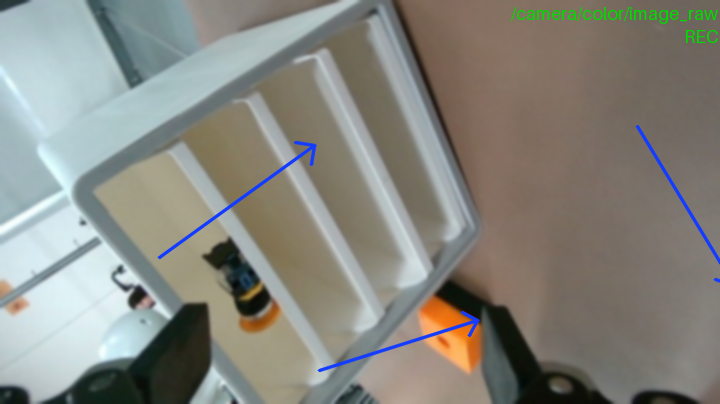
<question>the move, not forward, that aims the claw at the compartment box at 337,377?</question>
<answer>left 2 cm, down 16 cm</answer>
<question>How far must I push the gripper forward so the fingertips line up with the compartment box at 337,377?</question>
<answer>26 cm</answer>
